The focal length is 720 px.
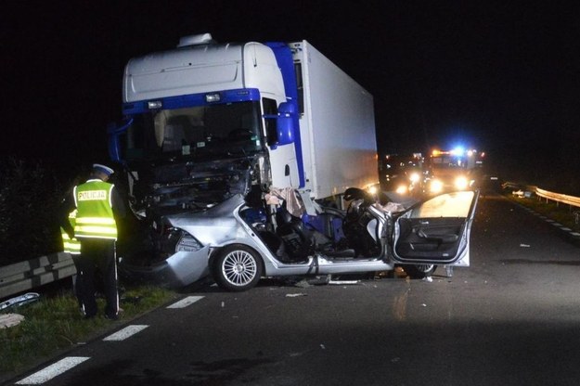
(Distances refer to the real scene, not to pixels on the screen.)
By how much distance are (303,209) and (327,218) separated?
15.8 inches

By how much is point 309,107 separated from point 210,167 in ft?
9.07

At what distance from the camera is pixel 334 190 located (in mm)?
14609

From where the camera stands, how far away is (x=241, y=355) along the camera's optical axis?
6535 mm

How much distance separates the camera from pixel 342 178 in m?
15.9

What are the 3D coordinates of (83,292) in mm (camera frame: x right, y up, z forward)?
(-2358, -1142, 8258)

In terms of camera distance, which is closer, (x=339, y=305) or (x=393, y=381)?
(x=393, y=381)

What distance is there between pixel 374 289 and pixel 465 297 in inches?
51.5

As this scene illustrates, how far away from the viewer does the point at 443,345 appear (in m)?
6.61

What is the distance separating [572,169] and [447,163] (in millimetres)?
18666

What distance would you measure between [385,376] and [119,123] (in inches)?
273

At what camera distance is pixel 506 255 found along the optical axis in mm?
12953

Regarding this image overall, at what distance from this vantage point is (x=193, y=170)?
10609 mm

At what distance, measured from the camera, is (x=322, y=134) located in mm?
13594

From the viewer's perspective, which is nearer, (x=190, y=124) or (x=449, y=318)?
(x=449, y=318)

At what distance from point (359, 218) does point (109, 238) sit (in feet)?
12.7

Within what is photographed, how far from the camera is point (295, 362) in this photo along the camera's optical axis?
6.25m

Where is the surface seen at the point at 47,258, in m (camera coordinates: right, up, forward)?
(-3.35, -0.90, 9.97)

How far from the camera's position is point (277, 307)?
882 cm

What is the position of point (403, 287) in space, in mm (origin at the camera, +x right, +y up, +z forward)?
(1556, -1295, 9914)

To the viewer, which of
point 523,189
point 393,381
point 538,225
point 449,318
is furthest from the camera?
point 523,189

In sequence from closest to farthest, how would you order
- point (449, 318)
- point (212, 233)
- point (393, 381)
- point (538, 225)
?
point (393, 381), point (449, 318), point (212, 233), point (538, 225)

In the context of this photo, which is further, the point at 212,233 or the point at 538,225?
the point at 538,225
